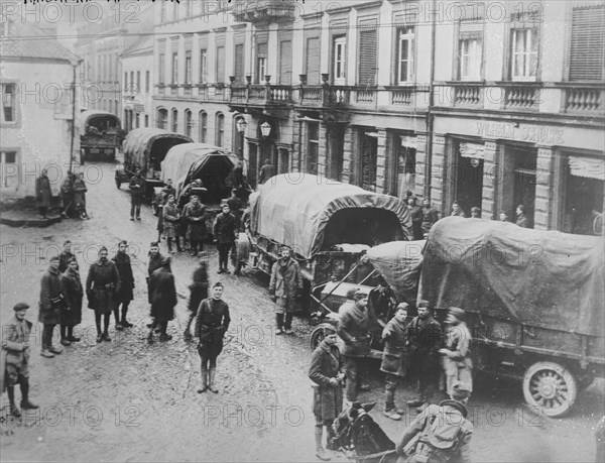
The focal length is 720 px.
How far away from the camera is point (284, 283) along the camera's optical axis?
13453 millimetres

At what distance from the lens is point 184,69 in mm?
40031

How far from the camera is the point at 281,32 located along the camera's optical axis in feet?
94.3

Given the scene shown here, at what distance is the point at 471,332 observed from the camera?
1066 centimetres

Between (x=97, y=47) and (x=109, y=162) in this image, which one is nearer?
(x=109, y=162)

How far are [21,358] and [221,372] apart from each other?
3225 mm

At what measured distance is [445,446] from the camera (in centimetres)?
739

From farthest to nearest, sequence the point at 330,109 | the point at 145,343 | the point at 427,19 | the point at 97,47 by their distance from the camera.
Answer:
the point at 97,47 → the point at 330,109 → the point at 427,19 → the point at 145,343

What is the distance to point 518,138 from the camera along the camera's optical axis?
54.1 feet

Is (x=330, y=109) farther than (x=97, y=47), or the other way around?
(x=97, y=47)

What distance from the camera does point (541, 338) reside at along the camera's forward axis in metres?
10.1

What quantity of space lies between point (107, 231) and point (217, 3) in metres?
17.6

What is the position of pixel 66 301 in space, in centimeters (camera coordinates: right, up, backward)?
(-398, -117, -1215)

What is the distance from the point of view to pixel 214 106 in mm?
36125

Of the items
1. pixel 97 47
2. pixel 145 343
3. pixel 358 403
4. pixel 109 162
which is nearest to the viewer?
pixel 358 403

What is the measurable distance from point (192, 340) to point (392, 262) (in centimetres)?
402

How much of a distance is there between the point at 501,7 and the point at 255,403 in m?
11.6

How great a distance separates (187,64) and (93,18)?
2588cm

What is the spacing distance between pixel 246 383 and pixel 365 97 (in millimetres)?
14103

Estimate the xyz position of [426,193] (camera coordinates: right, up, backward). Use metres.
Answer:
(3.47, 1.08, -20.28)

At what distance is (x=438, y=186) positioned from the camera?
1989 centimetres

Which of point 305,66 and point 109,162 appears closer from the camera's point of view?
point 305,66

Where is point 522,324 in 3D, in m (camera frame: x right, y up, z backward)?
(3.11, -1.31, -10.20)
